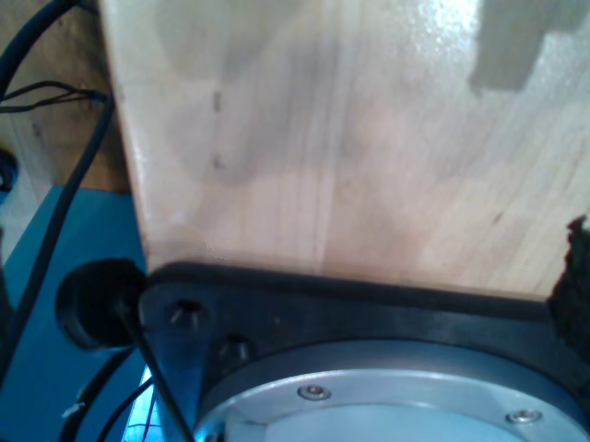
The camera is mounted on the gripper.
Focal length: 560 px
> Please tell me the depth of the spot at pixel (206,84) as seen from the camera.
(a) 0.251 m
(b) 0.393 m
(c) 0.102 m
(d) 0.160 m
c
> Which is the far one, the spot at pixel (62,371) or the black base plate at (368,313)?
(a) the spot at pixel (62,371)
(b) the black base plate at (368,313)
a
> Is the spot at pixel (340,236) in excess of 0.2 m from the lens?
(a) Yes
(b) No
b
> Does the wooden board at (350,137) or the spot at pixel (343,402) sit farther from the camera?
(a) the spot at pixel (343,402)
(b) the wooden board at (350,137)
a
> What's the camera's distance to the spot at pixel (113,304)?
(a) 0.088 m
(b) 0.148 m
b
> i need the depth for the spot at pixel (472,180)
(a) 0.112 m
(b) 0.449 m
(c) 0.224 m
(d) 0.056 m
a
